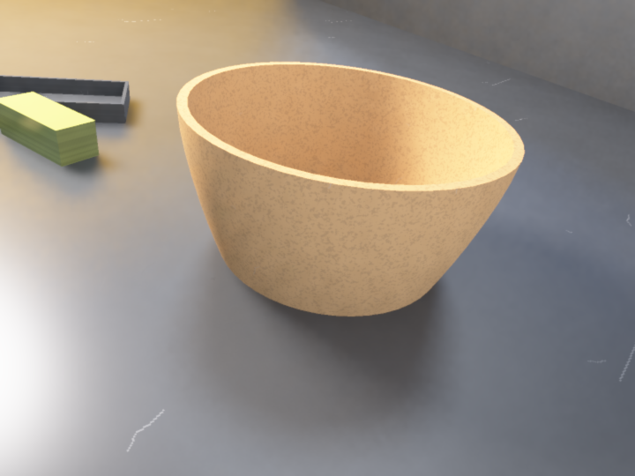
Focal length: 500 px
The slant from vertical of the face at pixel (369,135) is 15 deg.
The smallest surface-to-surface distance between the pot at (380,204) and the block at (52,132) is 0.098 m.
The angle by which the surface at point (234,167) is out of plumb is 6 deg.
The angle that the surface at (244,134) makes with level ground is 75 deg.
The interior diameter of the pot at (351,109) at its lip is 0.153 m.
